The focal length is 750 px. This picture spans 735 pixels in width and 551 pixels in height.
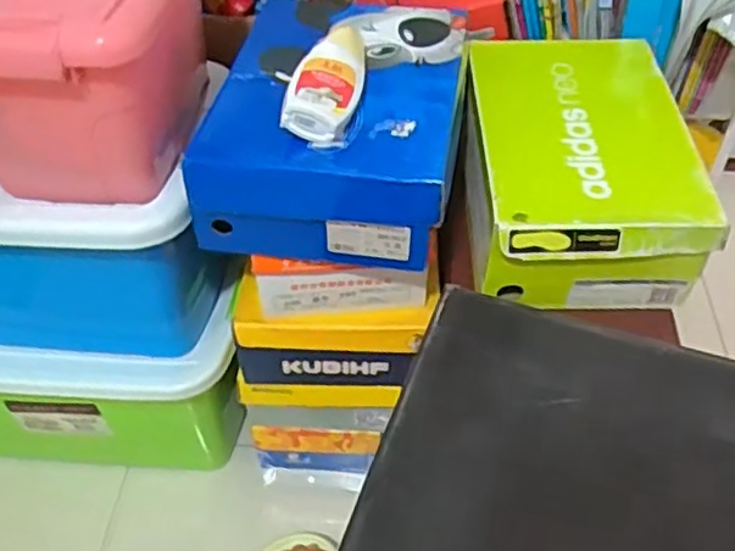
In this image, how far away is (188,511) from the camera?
94.9cm

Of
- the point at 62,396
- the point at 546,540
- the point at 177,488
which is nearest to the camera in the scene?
the point at 546,540

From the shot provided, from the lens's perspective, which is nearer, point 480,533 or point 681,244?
point 480,533

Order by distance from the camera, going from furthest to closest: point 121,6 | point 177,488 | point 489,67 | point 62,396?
point 177,488 > point 62,396 > point 489,67 > point 121,6

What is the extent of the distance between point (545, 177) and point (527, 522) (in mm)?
420

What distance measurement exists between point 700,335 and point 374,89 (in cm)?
71.3

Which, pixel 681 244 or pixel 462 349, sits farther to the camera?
pixel 681 244

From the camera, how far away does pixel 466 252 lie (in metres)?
0.740

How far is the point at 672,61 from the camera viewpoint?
83.0cm

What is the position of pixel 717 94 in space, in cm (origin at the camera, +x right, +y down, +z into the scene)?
(41.8, -21.7, 89.7)

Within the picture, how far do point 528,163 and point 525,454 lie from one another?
406 millimetres

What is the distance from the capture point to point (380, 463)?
12.25 inches

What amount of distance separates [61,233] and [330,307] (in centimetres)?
25.2

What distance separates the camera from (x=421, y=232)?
0.619 metres

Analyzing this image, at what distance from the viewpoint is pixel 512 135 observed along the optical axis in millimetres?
698

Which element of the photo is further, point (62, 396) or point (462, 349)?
point (62, 396)

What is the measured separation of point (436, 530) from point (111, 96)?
1.397 ft

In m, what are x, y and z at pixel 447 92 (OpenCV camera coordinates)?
(0.069, -0.158, 0.647)

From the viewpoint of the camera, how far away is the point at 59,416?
869 mm

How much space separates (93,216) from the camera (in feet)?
2.071

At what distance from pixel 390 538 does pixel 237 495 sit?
0.728 metres

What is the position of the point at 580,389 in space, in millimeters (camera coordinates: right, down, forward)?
(95, 51, 333)

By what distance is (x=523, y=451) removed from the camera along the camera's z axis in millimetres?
313
